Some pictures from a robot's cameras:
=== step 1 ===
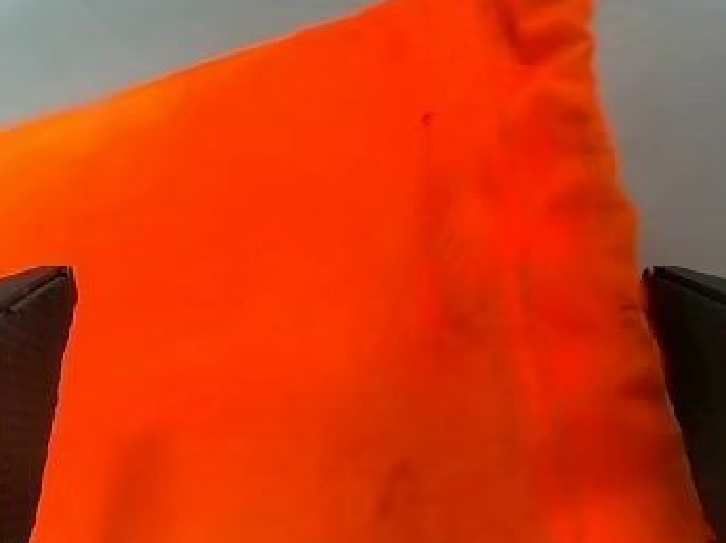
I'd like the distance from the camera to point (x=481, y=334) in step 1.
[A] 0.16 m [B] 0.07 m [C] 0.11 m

C

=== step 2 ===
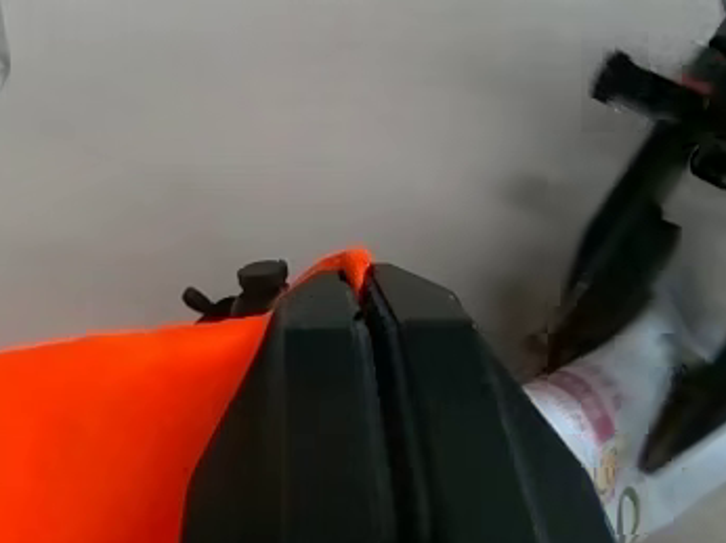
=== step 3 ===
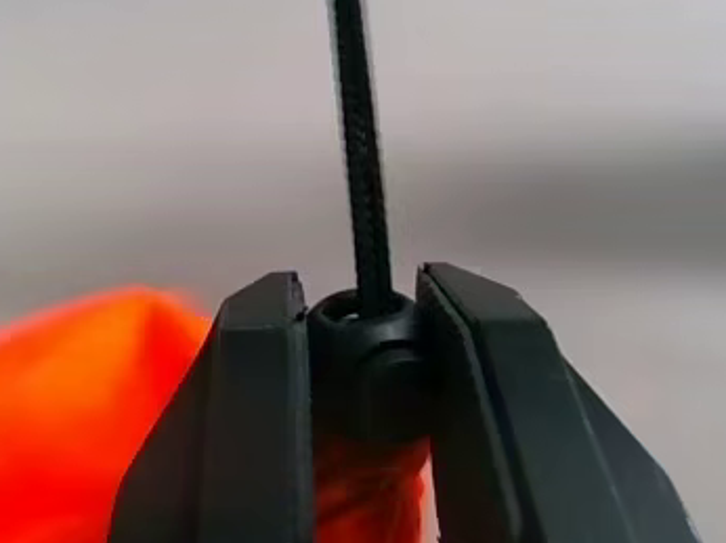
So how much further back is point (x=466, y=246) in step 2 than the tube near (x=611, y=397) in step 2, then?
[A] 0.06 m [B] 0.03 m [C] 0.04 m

C

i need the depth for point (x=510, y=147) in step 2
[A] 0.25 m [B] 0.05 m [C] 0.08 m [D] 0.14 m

A

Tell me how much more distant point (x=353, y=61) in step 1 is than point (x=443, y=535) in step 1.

0.03 m.

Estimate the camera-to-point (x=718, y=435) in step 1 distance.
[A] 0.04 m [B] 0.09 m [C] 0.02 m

B

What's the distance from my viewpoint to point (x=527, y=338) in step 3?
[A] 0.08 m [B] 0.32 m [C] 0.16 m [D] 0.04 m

A

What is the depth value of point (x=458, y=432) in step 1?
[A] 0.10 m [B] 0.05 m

A

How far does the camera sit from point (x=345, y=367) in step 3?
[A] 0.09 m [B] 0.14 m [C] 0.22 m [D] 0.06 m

A

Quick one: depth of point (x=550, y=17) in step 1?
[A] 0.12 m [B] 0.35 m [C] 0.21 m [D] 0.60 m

A

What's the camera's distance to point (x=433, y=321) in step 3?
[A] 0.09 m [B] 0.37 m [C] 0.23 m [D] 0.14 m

A

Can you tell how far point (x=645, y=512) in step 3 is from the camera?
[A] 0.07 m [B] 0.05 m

A

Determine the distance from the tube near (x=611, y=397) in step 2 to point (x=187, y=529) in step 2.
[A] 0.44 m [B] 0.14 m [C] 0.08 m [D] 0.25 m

B

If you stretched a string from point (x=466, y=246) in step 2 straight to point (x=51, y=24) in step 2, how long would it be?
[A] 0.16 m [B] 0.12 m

A

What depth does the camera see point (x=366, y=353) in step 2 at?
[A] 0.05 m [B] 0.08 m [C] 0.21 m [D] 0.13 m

B

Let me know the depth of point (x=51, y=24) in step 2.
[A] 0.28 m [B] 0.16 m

A

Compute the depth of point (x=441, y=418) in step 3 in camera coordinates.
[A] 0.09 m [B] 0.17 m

A

